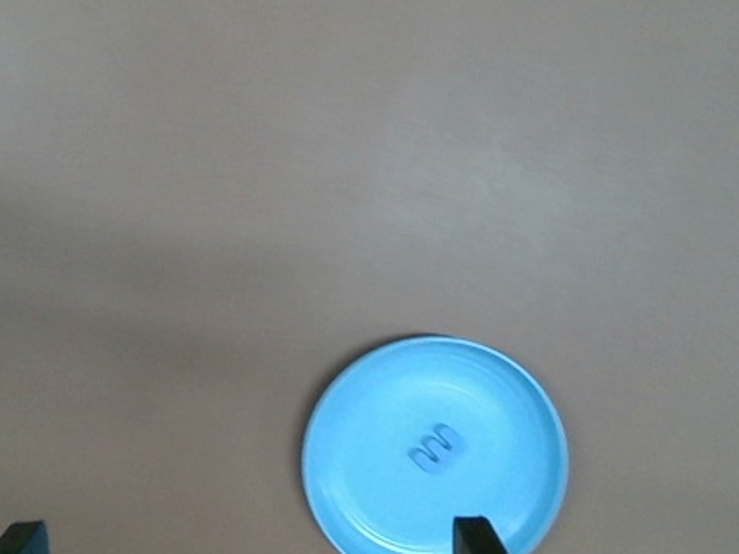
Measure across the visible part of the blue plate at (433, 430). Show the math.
Physical size ≈ 19.7 cm
Edges: (313, 508), (555, 412)
Size in the image = √((555 − 313)² + (508 − 412)²) = 260 px
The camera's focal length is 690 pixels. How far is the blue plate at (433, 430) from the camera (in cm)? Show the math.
Depth = focal length × physical size ÷ size in the image = 690 × 19.7 ÷ 260 = 52.3 cm
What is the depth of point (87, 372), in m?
0.543
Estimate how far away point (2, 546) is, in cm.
13.5
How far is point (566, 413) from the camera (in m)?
0.531
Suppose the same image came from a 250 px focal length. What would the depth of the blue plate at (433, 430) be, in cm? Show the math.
Depth = focal length × physical size ÷ size in the image = 250 × 19.7 ÷ 260 = 18.9 cm
